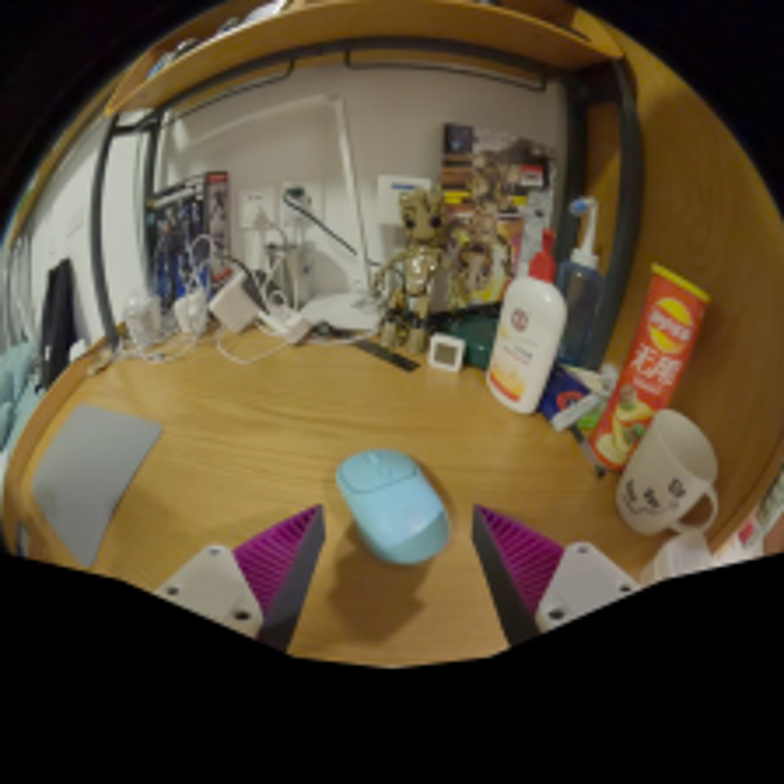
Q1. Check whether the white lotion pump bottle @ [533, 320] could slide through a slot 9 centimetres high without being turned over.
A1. No.

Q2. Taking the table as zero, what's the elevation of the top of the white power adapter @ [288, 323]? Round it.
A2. Approximately 4 centimetres.

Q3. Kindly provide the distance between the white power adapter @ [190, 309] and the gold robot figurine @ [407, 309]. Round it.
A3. Approximately 39 centimetres.

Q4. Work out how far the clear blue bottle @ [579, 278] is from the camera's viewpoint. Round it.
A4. Approximately 33 centimetres.

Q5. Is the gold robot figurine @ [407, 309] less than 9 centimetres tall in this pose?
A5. No.

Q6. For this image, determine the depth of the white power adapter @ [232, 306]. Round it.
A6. Approximately 44 centimetres.

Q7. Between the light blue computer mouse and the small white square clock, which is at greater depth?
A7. The small white square clock.

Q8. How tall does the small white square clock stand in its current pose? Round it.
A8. Approximately 4 centimetres.

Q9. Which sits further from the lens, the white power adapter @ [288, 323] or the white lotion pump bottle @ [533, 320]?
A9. The white power adapter.

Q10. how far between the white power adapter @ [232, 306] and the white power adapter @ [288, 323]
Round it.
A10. Approximately 12 centimetres.

